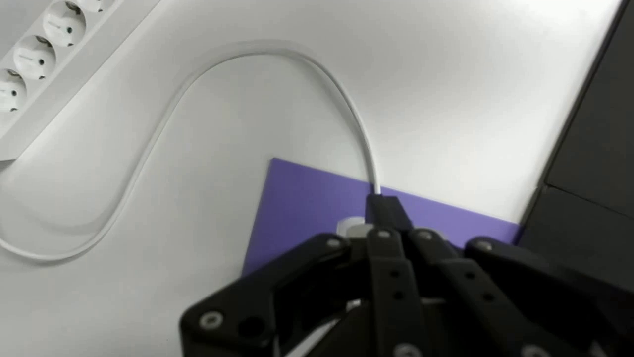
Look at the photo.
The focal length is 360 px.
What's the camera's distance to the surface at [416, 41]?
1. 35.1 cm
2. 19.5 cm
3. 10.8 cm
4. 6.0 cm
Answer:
1
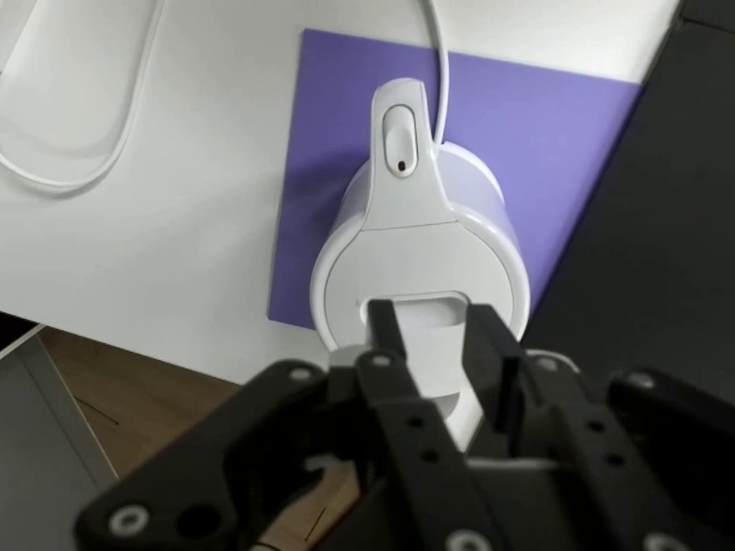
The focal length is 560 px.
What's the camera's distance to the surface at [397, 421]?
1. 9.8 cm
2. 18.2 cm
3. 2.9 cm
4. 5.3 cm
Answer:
1
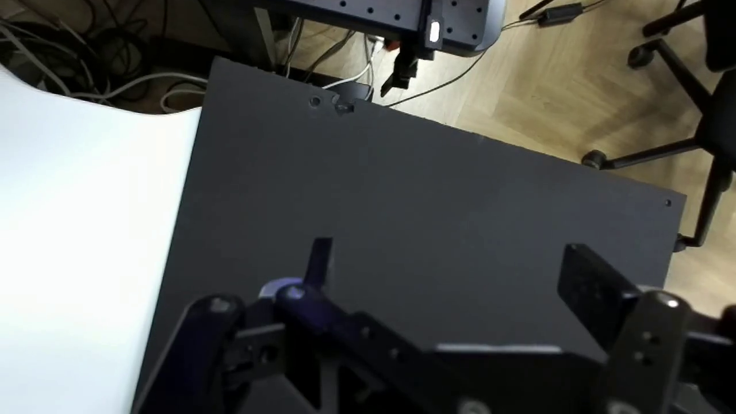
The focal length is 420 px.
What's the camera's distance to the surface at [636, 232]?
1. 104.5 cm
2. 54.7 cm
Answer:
2
